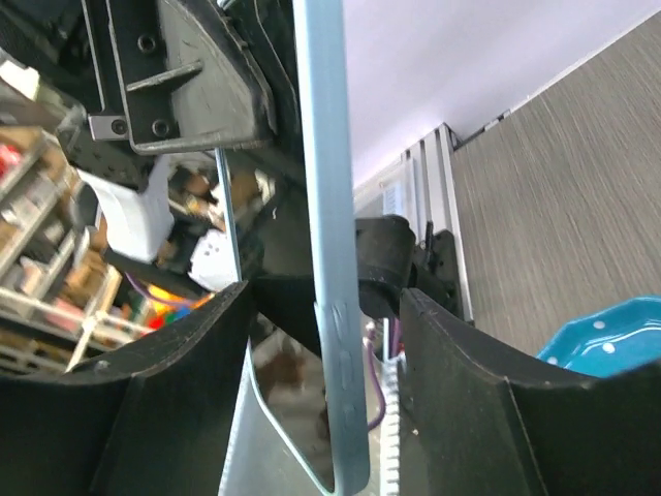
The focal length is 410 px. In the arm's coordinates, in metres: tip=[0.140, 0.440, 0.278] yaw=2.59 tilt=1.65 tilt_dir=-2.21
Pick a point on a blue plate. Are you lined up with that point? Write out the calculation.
Blue plate: at (604, 343)
Where the gripper would land, going straight down: (609, 466)
Error right in the picture ≈ 0.038 m
Error up in the picture ≈ 0.072 m
Picture right, in the arm's axes = (cos(yaw), sin(yaw)) = (cos(2.59), sin(2.59)) = (-0.852, 0.524)
Picture up, in the arm's axes = (-sin(yaw), cos(yaw)) = (-0.524, -0.852)
Move = error right · picture right + error up · picture up = 0.038 · (-0.852, 0.524) + 0.072 · (-0.524, -0.852) = (-0.070, -0.041) m
New position = tip + move = (0.140, 0.440) + (-0.070, -0.041) = (0.070, 0.399) m
Length of the move = √((-0.070)² + (-0.041)²) = 0.081 m
Lined up (within 0.02 m)? 0.081 ≥ 0.02, so no
